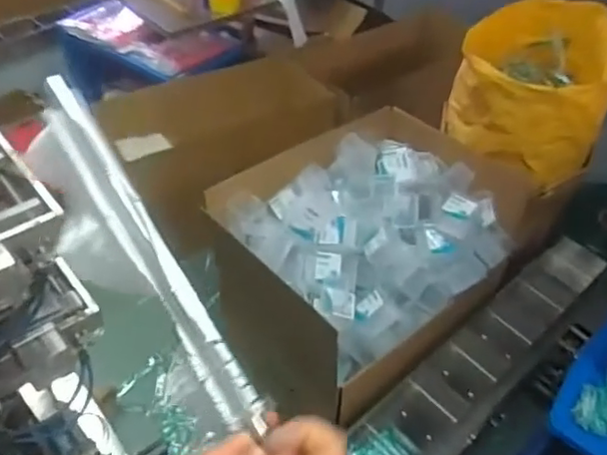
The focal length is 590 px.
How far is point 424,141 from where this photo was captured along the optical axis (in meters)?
1.558

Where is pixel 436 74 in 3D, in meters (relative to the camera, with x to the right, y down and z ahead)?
(0.544, -0.625, 2.397)

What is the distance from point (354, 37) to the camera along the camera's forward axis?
7.589 feet

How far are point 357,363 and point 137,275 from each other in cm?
70.9

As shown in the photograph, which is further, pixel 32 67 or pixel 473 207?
pixel 32 67

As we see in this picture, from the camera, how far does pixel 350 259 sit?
1.353 meters

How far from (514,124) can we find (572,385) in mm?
603

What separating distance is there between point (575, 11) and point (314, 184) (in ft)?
2.738

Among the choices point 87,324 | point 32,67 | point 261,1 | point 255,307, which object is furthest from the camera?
point 32,67

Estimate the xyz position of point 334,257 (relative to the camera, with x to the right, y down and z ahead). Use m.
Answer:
(0.068, 0.066, 1.274)

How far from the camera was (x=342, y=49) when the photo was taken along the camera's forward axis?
7.231 ft

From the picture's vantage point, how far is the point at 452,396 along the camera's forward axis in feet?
4.111

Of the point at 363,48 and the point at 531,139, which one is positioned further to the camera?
the point at 363,48

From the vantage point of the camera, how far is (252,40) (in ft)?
6.997

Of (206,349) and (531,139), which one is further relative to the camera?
(531,139)

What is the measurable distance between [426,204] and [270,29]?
1.054 m

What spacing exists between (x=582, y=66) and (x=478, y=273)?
668 millimetres

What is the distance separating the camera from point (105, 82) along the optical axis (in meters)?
2.247

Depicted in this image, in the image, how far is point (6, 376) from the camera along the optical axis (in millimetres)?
1007

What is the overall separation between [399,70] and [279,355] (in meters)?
1.470

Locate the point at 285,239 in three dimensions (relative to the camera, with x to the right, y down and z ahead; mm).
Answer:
(-39, 26, 1233)

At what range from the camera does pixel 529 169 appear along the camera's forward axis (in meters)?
1.461

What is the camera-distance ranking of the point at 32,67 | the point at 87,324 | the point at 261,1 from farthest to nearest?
the point at 32,67 → the point at 261,1 → the point at 87,324
